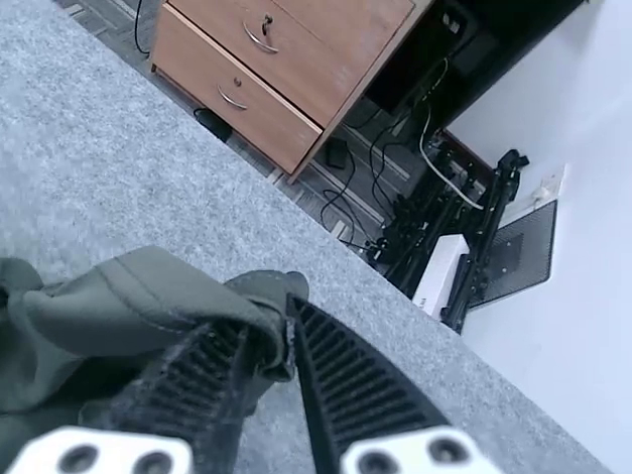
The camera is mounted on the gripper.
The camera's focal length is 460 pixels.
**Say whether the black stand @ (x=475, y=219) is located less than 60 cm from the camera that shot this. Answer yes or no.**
no

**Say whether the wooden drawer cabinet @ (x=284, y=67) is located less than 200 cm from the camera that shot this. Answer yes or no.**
yes

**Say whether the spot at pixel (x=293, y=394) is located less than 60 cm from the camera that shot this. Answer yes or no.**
yes

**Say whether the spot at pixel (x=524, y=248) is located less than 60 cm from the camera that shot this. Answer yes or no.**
no

